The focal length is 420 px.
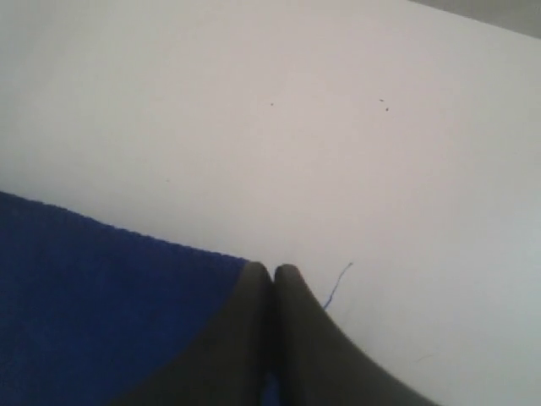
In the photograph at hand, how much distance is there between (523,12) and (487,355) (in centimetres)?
22.3

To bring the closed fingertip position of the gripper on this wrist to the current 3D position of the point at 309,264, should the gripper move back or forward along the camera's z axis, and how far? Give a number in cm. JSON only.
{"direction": "forward", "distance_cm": 6.4}

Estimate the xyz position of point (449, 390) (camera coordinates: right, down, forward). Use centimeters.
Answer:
(7.0, 8.0, 16.4)

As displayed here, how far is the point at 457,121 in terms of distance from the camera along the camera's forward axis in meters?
0.228

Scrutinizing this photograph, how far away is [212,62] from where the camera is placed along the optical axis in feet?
0.773

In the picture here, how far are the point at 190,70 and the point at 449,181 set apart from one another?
14.9cm

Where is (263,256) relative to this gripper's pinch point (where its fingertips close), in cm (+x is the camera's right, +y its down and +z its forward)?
(-0.2, 0.0, 6.4)

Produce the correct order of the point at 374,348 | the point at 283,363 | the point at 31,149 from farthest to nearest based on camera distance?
1. the point at 31,149
2. the point at 374,348
3. the point at 283,363

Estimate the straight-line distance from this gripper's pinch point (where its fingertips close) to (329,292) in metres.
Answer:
0.066

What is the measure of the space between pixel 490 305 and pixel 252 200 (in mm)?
114

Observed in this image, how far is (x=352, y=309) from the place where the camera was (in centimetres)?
17.6

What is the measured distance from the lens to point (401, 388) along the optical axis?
0.064m

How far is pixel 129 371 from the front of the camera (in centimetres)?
15.3

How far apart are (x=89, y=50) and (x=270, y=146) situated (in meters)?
0.117

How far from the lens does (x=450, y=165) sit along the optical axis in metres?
0.214

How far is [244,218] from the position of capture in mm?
192

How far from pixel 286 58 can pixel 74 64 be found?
11.6 centimetres

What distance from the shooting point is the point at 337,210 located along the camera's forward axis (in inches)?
7.78

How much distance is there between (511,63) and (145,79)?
213 mm

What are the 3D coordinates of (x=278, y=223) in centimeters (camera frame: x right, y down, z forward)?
(0.4, 1.8, 19.2)

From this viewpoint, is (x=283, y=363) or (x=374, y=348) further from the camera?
(x=374, y=348)

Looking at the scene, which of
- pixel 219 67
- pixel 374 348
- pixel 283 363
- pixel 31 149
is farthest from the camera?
pixel 219 67

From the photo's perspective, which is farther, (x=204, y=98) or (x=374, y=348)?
(x=204, y=98)

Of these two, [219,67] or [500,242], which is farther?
[219,67]

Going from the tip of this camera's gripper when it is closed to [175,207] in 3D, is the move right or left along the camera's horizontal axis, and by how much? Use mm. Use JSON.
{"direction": "left", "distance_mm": 43}

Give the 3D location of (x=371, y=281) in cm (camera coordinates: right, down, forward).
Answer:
(4.4, 4.2, 18.3)

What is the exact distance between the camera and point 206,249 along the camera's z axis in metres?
0.183
